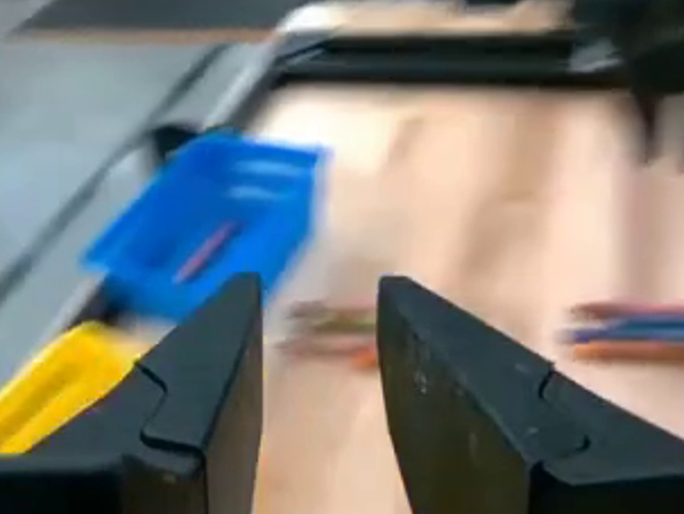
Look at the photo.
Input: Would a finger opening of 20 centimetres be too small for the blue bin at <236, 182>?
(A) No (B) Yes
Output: (A) No
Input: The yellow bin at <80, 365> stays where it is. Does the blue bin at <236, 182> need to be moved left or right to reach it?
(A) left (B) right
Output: (A) left
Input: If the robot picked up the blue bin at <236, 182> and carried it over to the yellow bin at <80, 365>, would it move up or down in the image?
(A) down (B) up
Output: (A) down
